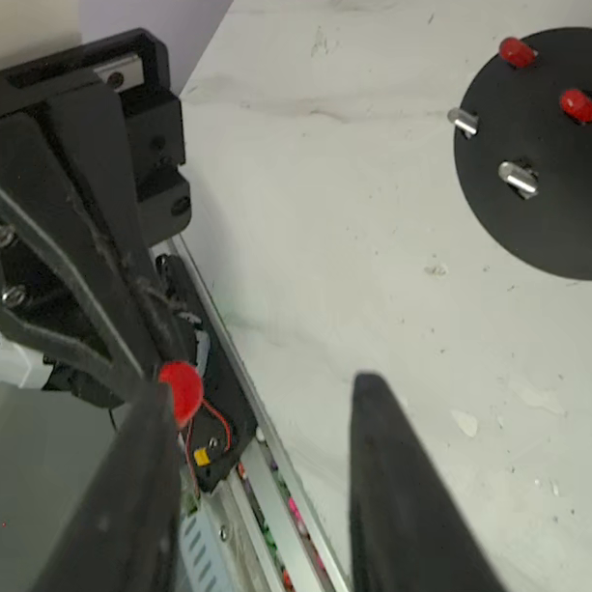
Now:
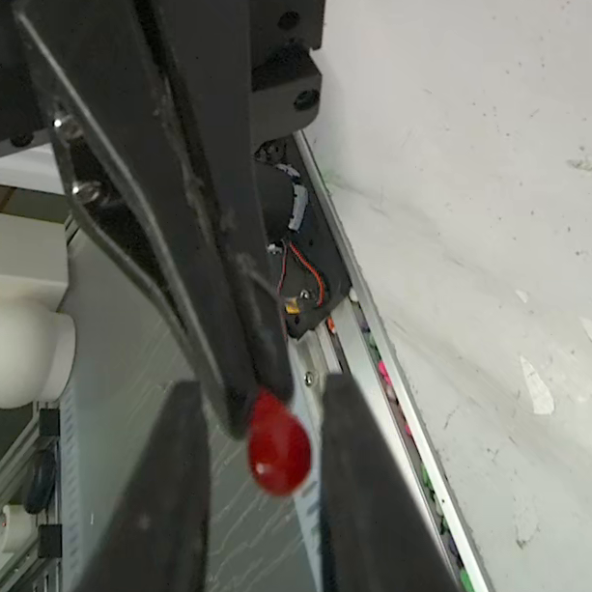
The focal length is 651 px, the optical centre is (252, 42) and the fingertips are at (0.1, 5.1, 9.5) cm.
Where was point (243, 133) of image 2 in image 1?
[135, 229]
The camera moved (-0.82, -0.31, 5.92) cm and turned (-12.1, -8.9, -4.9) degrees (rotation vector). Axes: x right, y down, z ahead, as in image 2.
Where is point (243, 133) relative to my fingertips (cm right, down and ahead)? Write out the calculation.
In image 1: (135, 229)
Lens distortion: small, but non-square pixels can throw off triangulation
Estimated depth: about 11.9 cm
Right of the camera = (x - centre x) * depth / focal length = (243 - 252) * 11.9 / 651 = -0.2 cm
Down from the camera = (y - centre y) * depth / focal length = (133 - 42) * 11.9 / 651 = 1.7 cm
From the fingertips = (right, down, depth) - fingertips = (-0.2, 1.7, 11.9) - (0.1, 5.1, 9.5) = (-0.3, -3.4, 2.4) cm
Is that point where the fingertips would close? no
